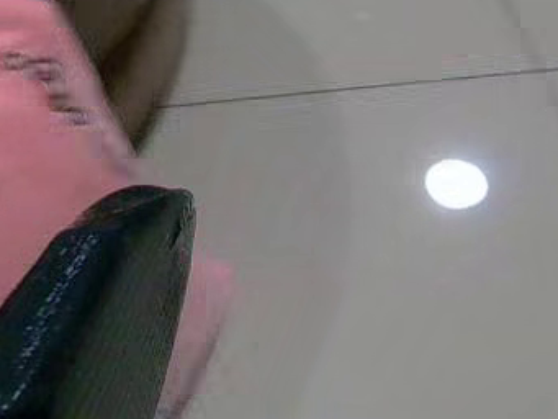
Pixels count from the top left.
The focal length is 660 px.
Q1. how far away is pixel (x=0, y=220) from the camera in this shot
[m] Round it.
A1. Approximately 0.39 meters.

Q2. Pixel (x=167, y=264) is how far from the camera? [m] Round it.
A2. Approximately 0.10 meters.

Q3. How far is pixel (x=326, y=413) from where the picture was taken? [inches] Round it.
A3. Approximately 24 inches.

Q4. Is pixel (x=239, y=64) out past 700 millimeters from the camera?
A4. Yep.

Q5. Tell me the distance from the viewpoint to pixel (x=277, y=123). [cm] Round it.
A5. Approximately 80 centimeters.

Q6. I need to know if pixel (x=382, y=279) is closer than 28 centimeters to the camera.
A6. Nope.

